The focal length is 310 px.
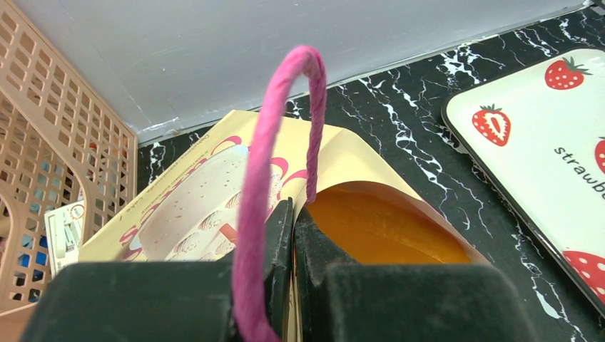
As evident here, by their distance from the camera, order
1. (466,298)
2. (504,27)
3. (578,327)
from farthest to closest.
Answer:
(504,27) → (578,327) → (466,298)

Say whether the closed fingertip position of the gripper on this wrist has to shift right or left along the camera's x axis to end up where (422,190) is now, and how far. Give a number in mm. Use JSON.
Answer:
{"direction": "right", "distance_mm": 154}

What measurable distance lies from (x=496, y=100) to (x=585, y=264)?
0.734ft

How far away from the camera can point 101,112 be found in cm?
40.5

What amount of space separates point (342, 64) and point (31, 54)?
385mm

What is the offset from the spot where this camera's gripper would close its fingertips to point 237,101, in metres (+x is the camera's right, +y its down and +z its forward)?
(-0.090, -0.132, 0.334)

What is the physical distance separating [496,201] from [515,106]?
15.0 centimetres

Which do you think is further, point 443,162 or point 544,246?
point 443,162

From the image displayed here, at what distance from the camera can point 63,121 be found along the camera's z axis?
1.072ft

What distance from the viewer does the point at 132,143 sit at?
0.47m

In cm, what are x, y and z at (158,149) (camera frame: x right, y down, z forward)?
(-20.9, -3.6, 46.5)

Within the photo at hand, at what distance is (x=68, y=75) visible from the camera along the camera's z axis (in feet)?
1.17

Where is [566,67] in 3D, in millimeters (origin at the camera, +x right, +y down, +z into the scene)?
(380, -151, 429)

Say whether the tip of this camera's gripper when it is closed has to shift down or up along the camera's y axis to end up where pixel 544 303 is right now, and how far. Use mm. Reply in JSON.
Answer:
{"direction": "down", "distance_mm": 107}

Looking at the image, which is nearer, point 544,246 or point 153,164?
point 544,246

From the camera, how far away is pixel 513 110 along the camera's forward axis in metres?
0.41

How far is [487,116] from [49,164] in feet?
1.90

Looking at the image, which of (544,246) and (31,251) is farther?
(31,251)

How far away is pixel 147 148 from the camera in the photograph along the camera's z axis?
470 millimetres

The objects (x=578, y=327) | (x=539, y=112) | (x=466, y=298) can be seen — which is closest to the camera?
(x=466, y=298)

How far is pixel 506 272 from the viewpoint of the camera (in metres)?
0.32

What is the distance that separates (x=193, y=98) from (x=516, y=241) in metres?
0.45

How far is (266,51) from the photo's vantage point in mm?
433

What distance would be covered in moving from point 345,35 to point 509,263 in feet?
1.17

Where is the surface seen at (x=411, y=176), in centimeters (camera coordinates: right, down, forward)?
(14.3, 0.3, 38.5)

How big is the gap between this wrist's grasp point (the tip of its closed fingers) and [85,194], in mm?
282

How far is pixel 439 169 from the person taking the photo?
384mm
